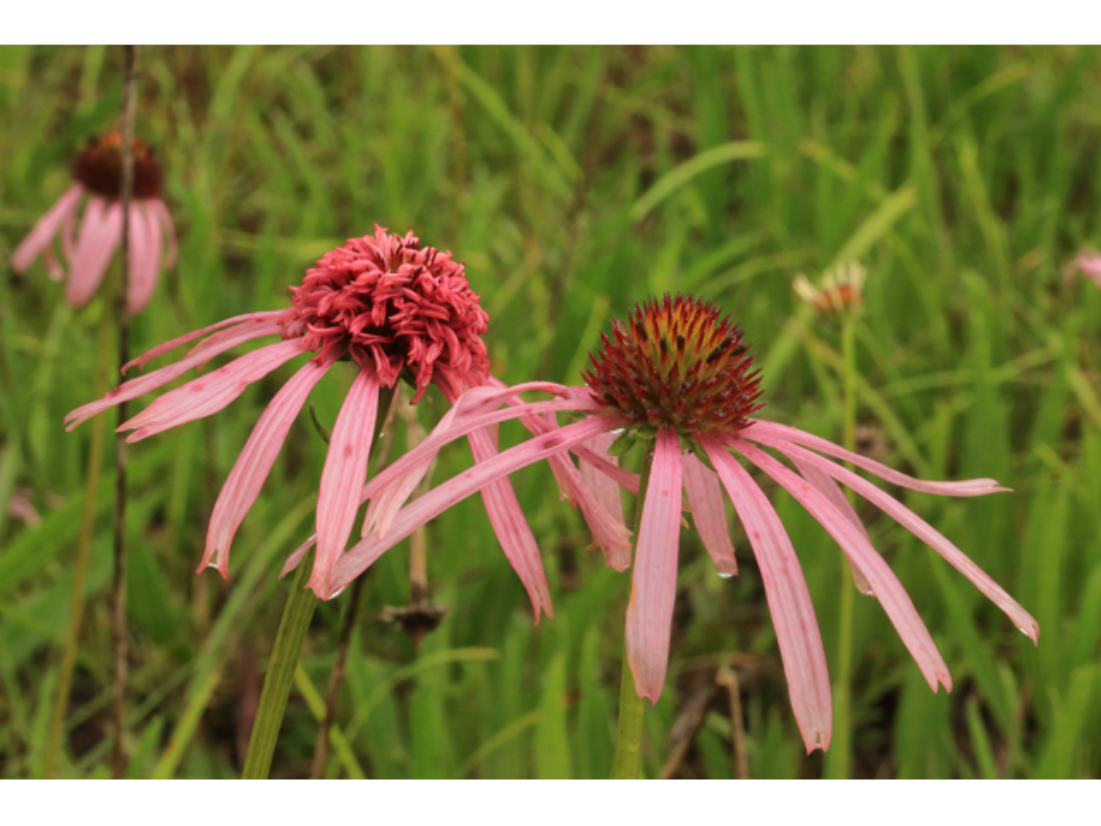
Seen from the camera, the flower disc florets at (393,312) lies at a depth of 11 inches.
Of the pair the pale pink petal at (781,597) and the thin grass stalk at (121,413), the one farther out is the thin grass stalk.
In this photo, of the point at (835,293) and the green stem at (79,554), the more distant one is the point at (835,293).
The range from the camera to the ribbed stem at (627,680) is 10 inches.
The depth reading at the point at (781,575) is 10 inches.
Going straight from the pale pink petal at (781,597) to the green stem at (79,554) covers 8 inches.
